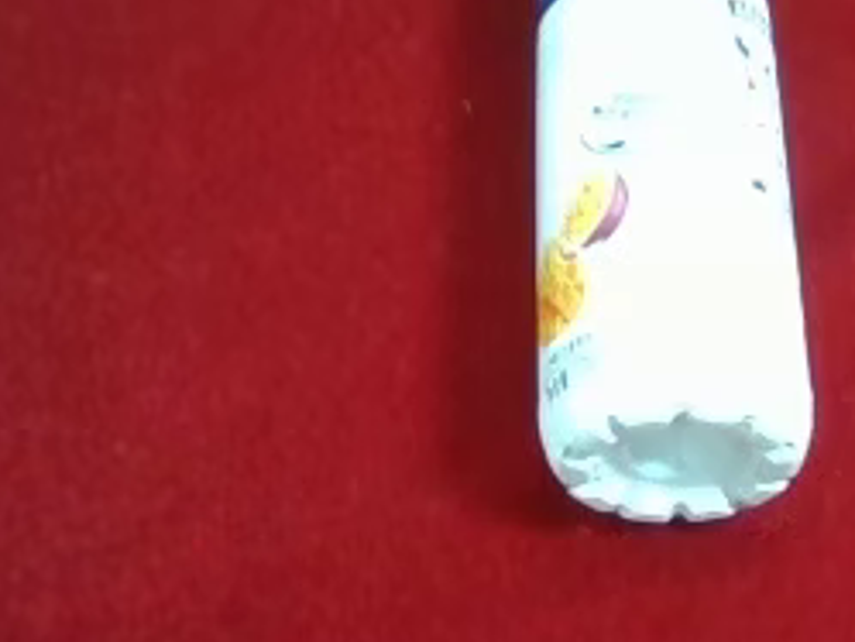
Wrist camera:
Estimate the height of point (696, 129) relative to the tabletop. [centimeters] 4.7
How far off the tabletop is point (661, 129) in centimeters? 4.8
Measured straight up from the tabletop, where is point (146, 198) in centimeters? 0.0
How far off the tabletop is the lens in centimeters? 35.3
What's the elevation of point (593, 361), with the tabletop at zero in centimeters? 4.4
